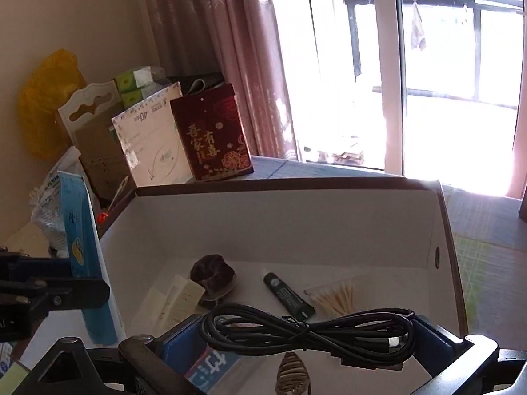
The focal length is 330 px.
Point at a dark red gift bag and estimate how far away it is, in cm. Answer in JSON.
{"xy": [213, 134], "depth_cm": 50.5}
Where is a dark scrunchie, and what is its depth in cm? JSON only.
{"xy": [213, 272], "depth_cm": 35.0}
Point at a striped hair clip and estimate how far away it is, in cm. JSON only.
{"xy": [293, 379], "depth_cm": 25.2}
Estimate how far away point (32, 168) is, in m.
1.18
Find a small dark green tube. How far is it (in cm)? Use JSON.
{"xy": [289, 294], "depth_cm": 34.7}
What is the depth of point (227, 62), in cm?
132.7
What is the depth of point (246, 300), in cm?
36.1
